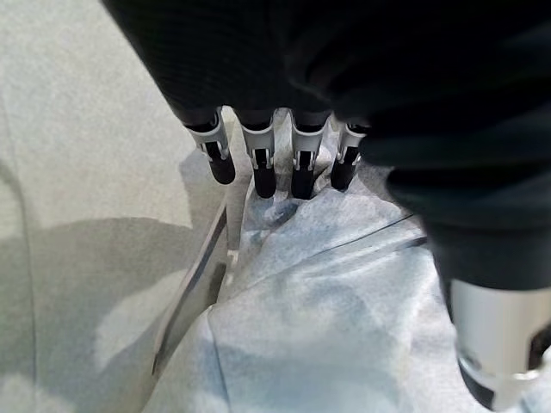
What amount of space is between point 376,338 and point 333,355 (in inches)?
0.89

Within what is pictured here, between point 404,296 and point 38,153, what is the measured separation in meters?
0.180

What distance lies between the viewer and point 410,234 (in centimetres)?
14.3

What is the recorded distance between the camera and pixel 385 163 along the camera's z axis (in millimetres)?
61

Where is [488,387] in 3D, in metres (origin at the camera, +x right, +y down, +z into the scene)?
(0.057, 0.046, 0.074)

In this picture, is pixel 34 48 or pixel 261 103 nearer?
pixel 261 103

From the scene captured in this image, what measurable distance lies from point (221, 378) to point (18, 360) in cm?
8.3

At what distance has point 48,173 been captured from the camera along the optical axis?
0.117 meters

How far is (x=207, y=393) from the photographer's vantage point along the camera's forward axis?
11.3 centimetres

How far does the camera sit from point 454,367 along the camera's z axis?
12.9 cm

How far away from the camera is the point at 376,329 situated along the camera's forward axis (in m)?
0.129

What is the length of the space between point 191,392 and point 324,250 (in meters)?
0.087

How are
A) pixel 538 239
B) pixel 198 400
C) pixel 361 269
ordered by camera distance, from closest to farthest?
pixel 538 239 < pixel 198 400 < pixel 361 269

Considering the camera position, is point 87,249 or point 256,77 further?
point 87,249

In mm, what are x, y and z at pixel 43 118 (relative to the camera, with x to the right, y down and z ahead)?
(-104, -46, 118)

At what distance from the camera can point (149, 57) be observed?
0.062 meters

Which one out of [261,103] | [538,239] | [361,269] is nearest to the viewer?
[538,239]

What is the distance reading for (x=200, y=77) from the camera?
0.219ft

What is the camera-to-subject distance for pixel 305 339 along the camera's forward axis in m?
0.124

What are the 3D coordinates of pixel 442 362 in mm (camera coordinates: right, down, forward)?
(77, 67, 129)

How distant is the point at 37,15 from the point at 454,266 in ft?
0.630

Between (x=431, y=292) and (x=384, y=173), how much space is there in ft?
0.211
